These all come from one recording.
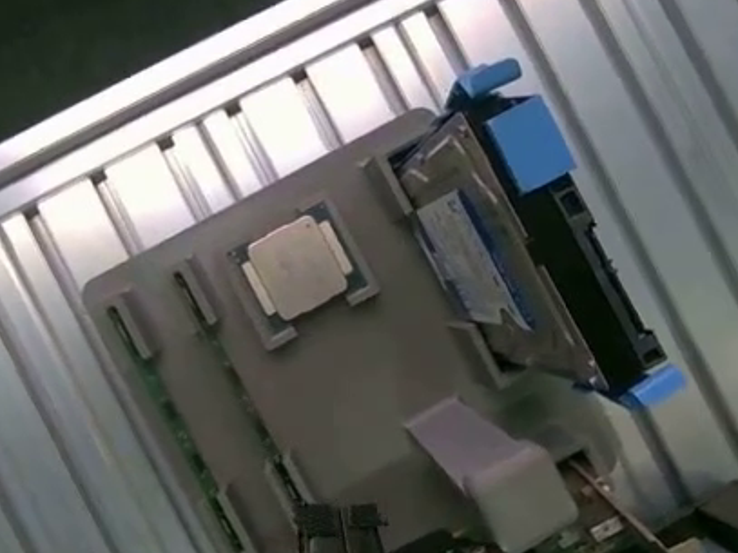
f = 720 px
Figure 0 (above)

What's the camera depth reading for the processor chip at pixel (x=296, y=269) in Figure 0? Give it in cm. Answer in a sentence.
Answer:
In camera coordinates, the processor chip at pixel (x=296, y=269) in Figure 0 has a depth of 35.5cm.
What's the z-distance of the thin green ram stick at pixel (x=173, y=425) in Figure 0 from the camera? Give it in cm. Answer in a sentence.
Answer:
The thin green ram stick at pixel (x=173, y=425) in Figure 0 appears at a camera distance of 34.1cm.
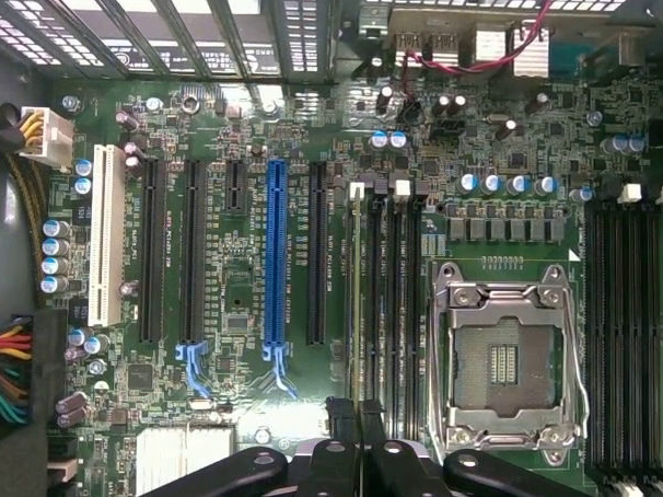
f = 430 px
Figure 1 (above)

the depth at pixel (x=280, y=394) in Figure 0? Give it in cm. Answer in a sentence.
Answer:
The distance from the camera to pixel (x=280, y=394) in Figure 0 is 36.6cm.
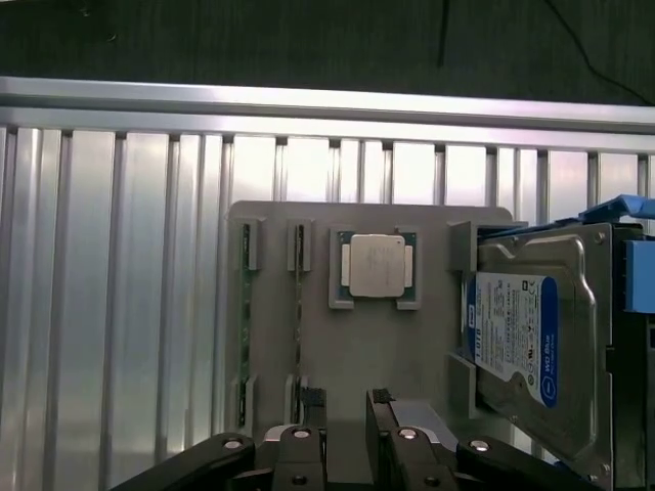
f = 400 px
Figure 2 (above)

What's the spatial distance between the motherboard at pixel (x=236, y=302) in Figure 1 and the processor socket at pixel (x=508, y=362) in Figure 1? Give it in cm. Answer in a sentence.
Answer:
distance from the motherboard at pixel (x=236, y=302) in Figure 1 to the processor socket at pixel (x=508, y=362) in Figure 1 is roughly 14.0cm
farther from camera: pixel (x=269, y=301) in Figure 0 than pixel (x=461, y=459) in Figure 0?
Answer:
yes
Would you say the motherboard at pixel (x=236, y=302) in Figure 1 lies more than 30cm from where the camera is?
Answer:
no
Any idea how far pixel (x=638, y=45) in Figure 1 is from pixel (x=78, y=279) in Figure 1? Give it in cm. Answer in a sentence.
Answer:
The segment joining pixel (x=638, y=45) in Figure 1 and pixel (x=78, y=279) in Figure 1 has a length of 29.5cm.
